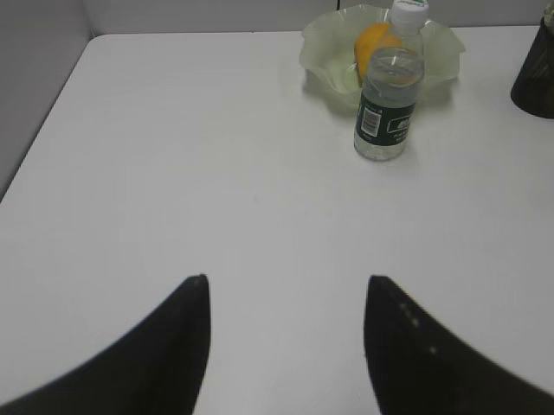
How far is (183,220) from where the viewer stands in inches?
17.00

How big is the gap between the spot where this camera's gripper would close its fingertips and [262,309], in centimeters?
25.4

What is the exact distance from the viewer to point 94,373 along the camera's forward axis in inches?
2.86

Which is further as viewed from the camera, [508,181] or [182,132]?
[182,132]

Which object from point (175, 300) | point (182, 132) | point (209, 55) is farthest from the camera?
point (209, 55)

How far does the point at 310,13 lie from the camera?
2.187ft

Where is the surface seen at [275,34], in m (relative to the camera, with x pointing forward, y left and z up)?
(0.684, 0.002, 0.254)

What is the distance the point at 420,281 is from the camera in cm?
38.1

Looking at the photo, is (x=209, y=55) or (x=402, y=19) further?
(x=209, y=55)

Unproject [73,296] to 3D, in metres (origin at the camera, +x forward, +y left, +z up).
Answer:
(0.376, 0.179, -0.091)

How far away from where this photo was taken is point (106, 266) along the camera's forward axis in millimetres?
396

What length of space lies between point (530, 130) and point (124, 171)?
1.578 feet

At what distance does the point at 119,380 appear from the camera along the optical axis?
70 millimetres

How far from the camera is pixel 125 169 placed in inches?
19.02

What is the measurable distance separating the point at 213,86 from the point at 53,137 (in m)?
0.212

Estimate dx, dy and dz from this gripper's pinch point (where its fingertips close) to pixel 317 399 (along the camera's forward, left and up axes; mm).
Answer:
(198, -27, -117)

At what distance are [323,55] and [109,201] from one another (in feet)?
1.121

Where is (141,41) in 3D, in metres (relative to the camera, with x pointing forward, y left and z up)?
(0.673, 0.213, 0.237)

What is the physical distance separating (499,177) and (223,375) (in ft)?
1.151

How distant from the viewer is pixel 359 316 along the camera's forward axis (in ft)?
1.180

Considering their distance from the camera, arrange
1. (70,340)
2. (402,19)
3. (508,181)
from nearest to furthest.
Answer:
(70,340)
(402,19)
(508,181)

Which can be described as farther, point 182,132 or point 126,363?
point 182,132

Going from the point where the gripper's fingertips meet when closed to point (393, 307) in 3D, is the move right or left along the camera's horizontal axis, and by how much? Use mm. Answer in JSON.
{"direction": "right", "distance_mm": 24}

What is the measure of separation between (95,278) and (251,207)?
0.160 metres

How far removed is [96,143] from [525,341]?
0.481m

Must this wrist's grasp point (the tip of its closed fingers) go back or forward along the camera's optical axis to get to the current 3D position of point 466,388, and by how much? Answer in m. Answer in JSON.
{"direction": "back", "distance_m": 0.052}

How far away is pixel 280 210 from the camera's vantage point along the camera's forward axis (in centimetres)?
43.9
